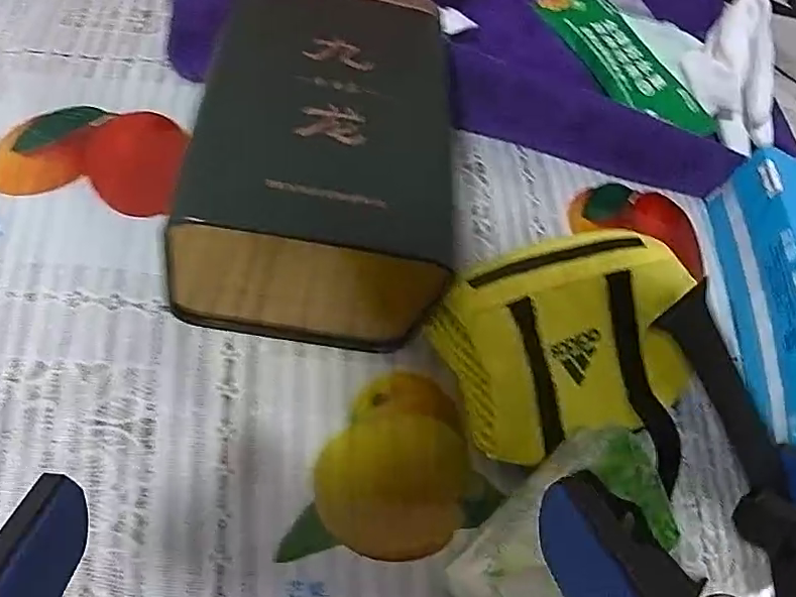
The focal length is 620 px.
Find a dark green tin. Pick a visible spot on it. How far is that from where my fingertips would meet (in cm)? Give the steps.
Where the fingertips would meet: at (312, 475), depth ≈ 13.1 cm
Dark green tin: at (314, 147), depth ≈ 16.7 cm
Ahead = object depth - fingertip depth = 16.7 - 13.1 = 3.6 cm
Right of the fingertips ≈ 0.0 cm
Down from the fingertips ≈ -8.1 cm
Straight-line distance = √(ahead² + right² + down²) = √(3.6² + 0.0² + (-8.1)²) = 8.9 cm
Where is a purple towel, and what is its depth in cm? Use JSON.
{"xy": [576, 98], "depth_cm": 24.4}
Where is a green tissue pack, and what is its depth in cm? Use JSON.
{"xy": [527, 570], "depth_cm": 15.4}
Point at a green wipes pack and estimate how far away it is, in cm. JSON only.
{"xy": [628, 57], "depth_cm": 30.3}
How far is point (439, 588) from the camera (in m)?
0.179
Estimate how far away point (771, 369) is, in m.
0.219
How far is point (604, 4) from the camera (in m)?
0.319
